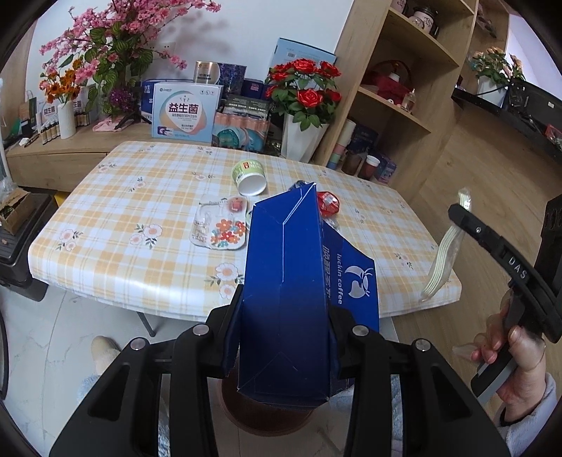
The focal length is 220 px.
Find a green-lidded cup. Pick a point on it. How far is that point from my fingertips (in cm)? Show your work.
Where the fingertips would meet: at (279, 290), depth ≈ 13.1 cm
Green-lidded cup: at (248, 176), depth ≈ 48.3 cm
Ahead = object depth − fingertip depth = 48.3 − 13.1 = 35.2 cm
Right of the fingertips ≈ -7.1 cm
Down from the fingertips ≈ -16.7 cm
Distance = √(ahead² + right² + down²) = √(35.2² + (-7.1)² + (-16.7)²) = 39.6 cm
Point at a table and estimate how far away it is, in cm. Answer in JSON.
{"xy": [116, 207], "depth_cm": 38.1}
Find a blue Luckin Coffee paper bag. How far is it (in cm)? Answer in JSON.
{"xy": [288, 292], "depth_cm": 10.2}
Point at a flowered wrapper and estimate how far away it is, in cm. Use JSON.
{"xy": [221, 228], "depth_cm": 42.2}
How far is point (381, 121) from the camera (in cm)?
97.9
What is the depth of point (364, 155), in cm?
106.1
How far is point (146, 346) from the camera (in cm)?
6.3
